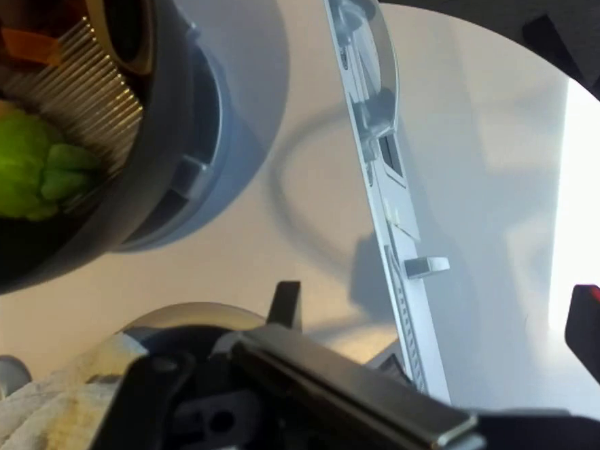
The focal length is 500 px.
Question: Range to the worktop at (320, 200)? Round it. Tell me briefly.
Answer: 25 centimetres from the camera.

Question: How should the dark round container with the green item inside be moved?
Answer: Hold it firmly by its outer sides and keep it upright so that nothing falls out.

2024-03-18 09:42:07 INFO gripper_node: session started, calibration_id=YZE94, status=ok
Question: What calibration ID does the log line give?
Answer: The calibration ID in the log line is YZE94.

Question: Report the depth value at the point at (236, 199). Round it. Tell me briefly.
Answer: Looks like 26 centimetres.

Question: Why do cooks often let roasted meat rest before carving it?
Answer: Resting lets the juices settle back through the meat, so less runs out when it is cut.

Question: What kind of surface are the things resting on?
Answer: A smooth, pale tabletop

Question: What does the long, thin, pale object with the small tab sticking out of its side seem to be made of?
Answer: Plastic, possibly with some metal

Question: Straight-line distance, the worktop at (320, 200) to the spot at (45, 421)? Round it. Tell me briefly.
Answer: Somewhere around 16 centimetres.

